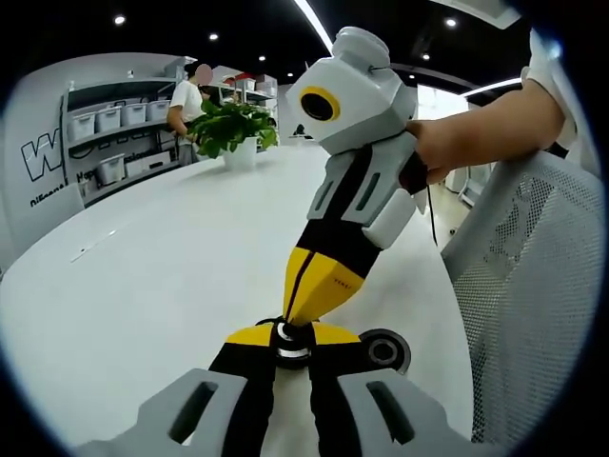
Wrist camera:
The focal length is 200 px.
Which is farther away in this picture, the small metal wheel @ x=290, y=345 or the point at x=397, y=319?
point at x=397, y=319
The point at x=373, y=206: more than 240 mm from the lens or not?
no
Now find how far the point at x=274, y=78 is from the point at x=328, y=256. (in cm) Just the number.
556.8
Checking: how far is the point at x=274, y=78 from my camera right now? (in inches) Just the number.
157.4
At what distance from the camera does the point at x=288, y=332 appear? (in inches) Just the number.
4.8
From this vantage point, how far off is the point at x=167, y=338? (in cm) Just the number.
12.2
